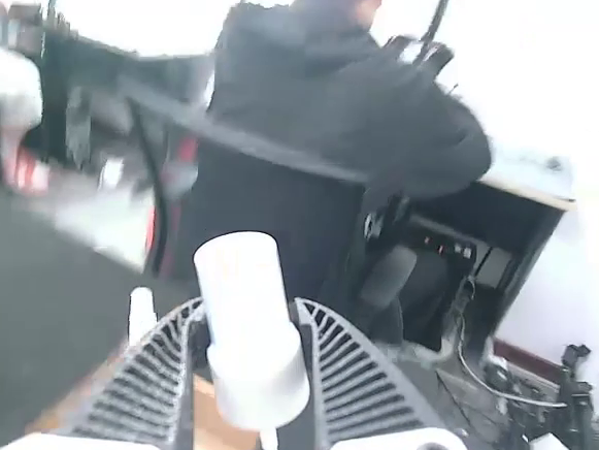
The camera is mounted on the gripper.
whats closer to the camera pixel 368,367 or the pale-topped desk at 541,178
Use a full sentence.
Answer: Measured from the camera, the closer of pixel 368,367 and the pale-topped desk at 541,178 is pixel 368,367.
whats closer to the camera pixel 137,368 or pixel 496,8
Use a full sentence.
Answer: Measured from the camera, the closer of pixel 137,368 and pixel 496,8 is pixel 137,368.
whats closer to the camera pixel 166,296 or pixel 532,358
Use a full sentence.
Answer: Measured from the camera, the closer of pixel 166,296 and pixel 532,358 is pixel 166,296.
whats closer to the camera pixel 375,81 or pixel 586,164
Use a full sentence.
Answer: Measured from the camera, the closer of pixel 375,81 and pixel 586,164 is pixel 375,81.
